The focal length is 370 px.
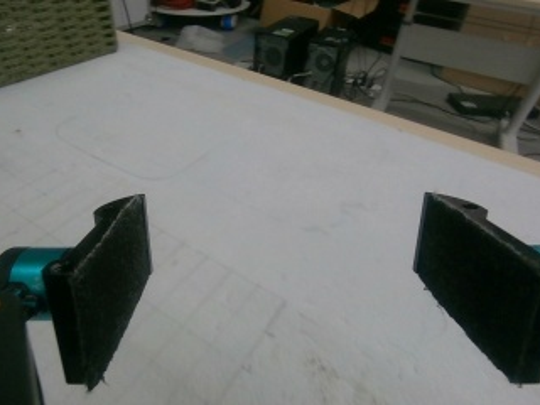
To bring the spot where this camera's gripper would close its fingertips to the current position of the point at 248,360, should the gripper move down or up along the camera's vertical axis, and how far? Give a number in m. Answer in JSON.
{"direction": "down", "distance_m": 0.076}

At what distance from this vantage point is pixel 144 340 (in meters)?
0.191

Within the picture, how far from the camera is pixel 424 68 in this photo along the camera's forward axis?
98.79 inches

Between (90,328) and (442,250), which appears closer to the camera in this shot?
(90,328)

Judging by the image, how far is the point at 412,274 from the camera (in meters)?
0.249

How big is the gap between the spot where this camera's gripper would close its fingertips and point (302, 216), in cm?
16.9

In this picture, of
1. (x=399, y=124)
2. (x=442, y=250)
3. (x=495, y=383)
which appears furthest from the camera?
(x=399, y=124)

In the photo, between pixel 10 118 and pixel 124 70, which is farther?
pixel 124 70

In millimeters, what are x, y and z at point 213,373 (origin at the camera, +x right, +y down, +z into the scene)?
(-29, 86, 182)

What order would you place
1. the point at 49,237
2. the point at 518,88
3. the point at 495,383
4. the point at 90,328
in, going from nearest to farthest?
the point at 90,328 < the point at 495,383 < the point at 49,237 < the point at 518,88

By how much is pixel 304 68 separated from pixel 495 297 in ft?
5.839

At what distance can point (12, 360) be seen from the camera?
45 millimetres

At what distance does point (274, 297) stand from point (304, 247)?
48 mm

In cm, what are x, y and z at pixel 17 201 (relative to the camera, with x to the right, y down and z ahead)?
(-18.6, -0.1, 25.6)

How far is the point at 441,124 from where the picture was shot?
189.8 centimetres

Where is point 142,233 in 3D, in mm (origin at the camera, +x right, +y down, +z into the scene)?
(-34, 8, 95)

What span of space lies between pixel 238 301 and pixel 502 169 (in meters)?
0.294

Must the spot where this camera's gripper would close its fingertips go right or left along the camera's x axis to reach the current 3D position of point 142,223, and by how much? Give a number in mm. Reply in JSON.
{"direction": "left", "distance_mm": 35}

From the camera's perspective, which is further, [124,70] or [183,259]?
[124,70]

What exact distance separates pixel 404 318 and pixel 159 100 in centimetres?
32.5

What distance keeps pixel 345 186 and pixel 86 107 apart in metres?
0.276

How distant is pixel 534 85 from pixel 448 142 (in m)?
1.500

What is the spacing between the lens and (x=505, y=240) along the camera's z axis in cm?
7.5

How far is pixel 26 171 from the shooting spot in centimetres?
28.2

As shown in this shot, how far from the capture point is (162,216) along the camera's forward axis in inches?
10.32

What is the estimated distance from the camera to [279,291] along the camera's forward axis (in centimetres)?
22.5

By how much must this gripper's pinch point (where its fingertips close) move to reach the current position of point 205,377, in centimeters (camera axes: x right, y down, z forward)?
(-3.3, 8.1, 6.7)
